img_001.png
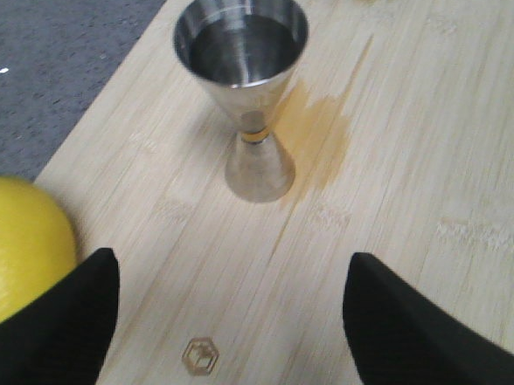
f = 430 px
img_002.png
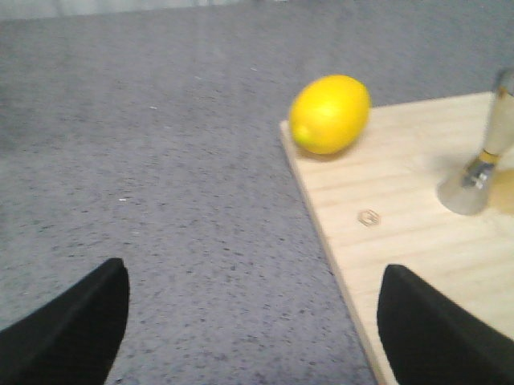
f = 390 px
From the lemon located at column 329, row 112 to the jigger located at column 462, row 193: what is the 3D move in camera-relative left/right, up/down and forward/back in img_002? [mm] Right 106 mm; down 66 mm; back 8 mm.
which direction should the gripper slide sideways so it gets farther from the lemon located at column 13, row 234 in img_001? Right.
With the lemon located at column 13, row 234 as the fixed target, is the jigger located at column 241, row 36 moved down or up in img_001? Down.
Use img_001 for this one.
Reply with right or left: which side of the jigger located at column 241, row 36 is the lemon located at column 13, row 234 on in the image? Left.
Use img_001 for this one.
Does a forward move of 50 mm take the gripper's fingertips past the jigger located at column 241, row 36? No.
